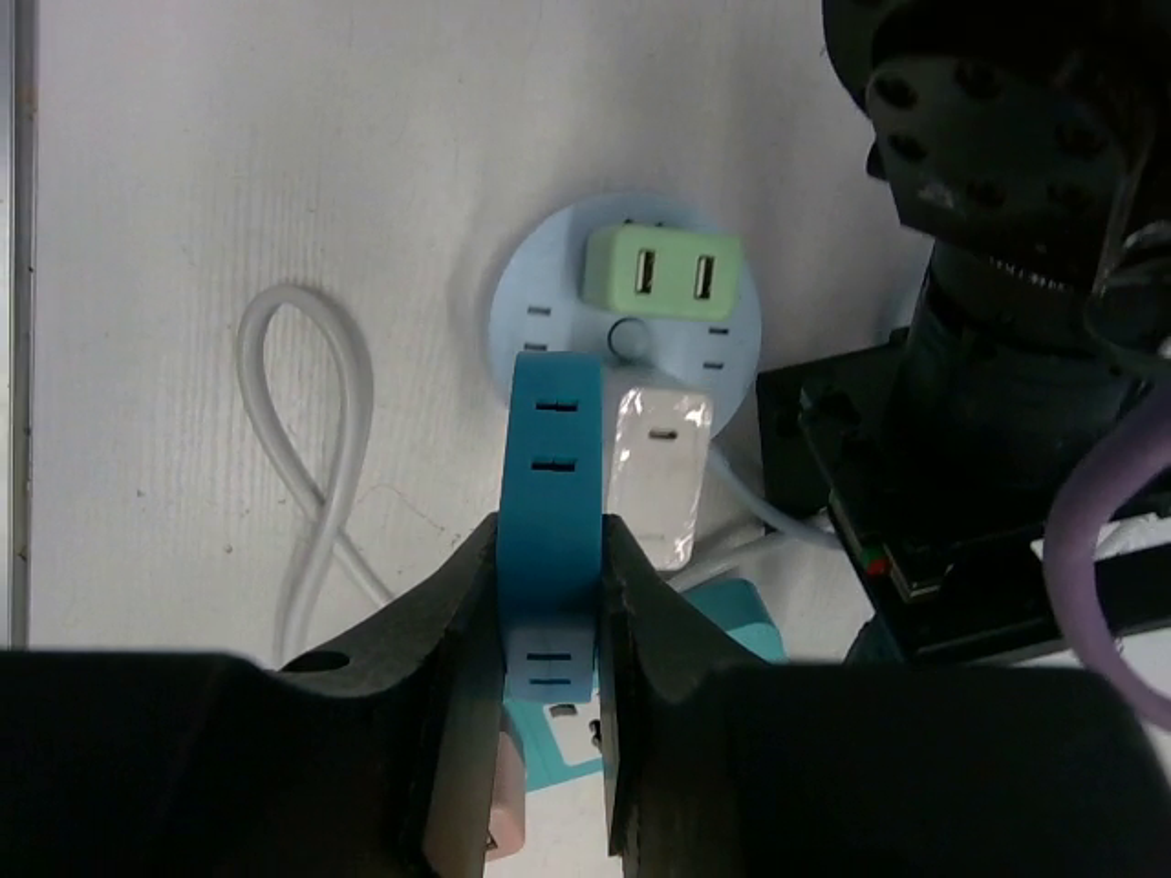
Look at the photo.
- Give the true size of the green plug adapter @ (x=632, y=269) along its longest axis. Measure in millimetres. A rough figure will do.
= 55
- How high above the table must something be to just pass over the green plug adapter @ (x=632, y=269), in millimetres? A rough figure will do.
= 33
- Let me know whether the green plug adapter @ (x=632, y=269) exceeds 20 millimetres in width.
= yes
